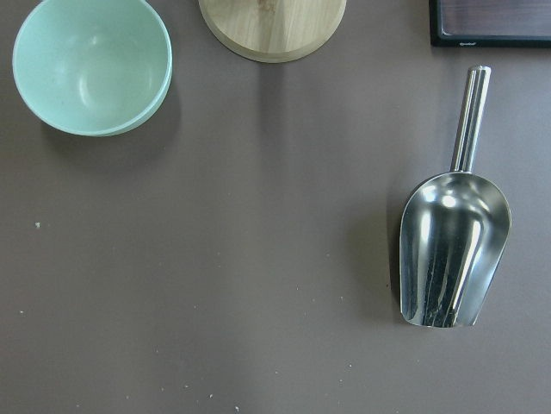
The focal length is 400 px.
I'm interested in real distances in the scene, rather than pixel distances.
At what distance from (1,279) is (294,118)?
322 millimetres

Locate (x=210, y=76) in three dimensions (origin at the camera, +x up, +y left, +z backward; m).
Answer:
(0.129, 0.066, -0.399)

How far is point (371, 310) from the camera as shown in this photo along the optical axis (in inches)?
15.16

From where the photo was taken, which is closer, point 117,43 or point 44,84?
point 44,84

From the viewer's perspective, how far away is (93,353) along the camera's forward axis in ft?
1.225

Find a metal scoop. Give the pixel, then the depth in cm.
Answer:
[455,249], 37.0 cm

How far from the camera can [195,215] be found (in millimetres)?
387

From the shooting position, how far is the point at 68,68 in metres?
0.376

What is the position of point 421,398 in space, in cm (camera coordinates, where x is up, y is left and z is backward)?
(-18.4, -13.8, -38.0)

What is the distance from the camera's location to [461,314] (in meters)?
0.368

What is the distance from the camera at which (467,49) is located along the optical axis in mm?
409

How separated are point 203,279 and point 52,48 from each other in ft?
0.832

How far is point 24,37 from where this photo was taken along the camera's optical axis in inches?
13.39

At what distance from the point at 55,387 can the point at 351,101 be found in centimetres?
39.5

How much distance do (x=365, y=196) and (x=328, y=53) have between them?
15.0cm

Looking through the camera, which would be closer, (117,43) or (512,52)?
(117,43)

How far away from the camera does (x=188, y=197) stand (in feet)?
1.274

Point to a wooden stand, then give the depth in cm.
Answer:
[270, 26], 39.3 cm
